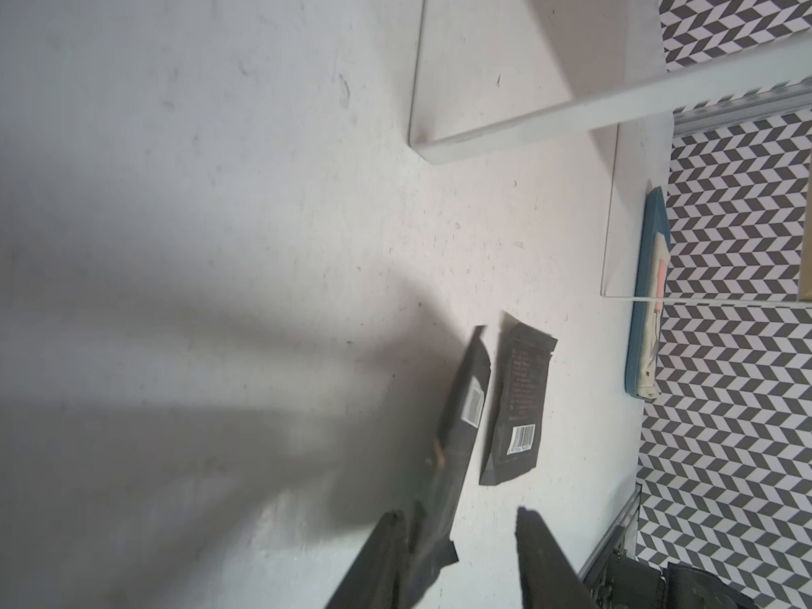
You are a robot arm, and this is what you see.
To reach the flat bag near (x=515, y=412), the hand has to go right.
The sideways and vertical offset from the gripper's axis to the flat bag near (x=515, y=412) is 4.6 centimetres to the right and 5.4 centimetres down.
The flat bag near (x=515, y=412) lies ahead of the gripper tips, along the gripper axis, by 10.4 centimetres.
